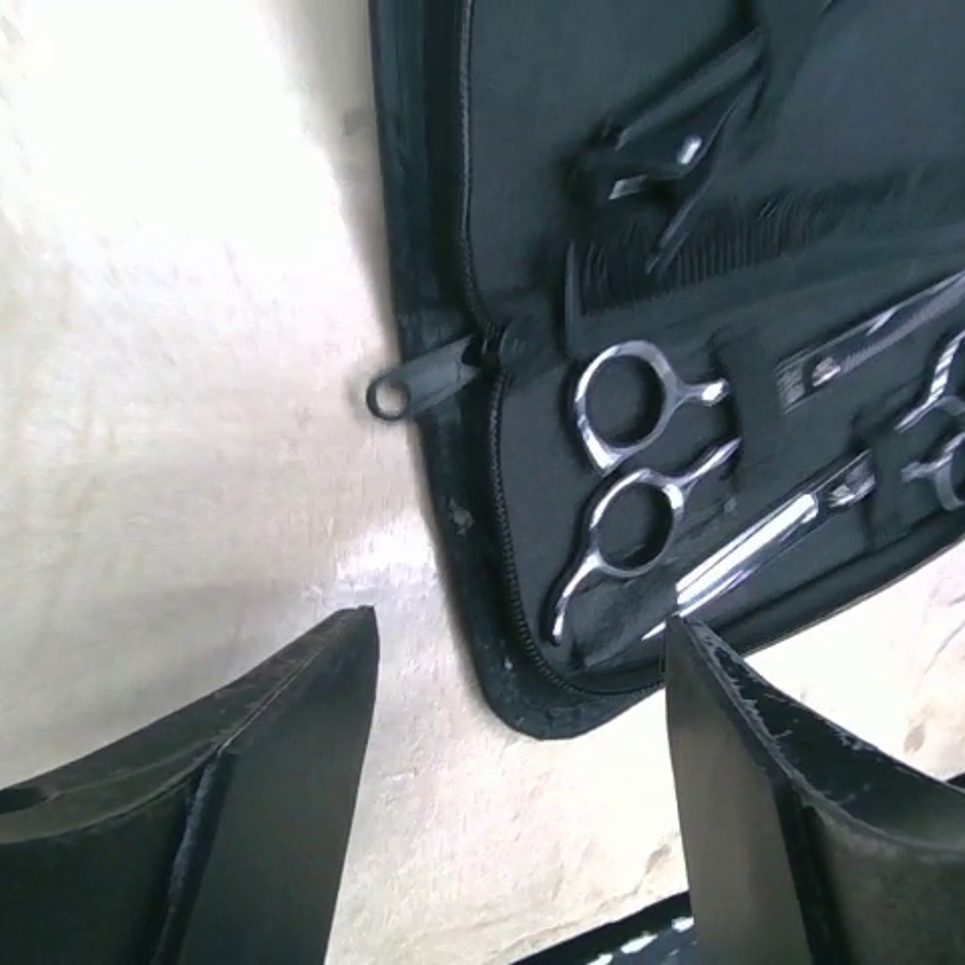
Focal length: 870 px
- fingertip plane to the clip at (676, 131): 3.8 inches
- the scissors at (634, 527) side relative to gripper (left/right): right
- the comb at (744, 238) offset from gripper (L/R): right 2.0 inches
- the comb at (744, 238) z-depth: 7.9 inches
